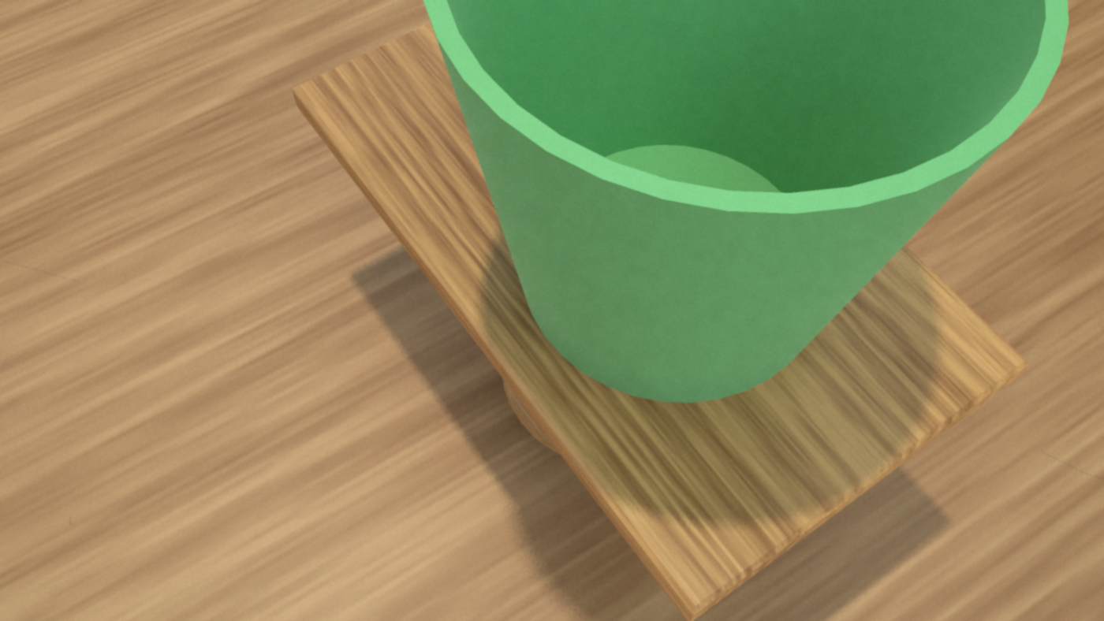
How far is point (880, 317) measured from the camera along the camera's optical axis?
212mm

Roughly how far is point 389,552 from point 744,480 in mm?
104

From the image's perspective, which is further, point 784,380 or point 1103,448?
point 1103,448

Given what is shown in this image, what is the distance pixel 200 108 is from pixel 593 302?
210 mm

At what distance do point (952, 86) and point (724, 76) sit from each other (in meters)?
0.055

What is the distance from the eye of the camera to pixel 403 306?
29.5cm

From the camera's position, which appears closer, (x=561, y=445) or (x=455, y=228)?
(x=561, y=445)

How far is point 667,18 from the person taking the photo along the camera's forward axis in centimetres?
20.3

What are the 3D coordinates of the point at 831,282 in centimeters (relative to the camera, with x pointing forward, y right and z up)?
(15.1, 4.0, 0.4)

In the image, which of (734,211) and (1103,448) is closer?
(734,211)

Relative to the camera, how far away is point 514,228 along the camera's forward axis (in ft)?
0.546

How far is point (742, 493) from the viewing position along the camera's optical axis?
7.58 inches

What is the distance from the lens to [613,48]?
0.205 metres

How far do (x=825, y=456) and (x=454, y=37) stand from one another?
108 millimetres

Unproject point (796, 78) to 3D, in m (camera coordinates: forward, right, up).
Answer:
(0.204, 0.047, 0.045)

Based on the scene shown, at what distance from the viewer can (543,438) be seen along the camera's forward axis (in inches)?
10.60

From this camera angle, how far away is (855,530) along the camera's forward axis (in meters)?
0.264
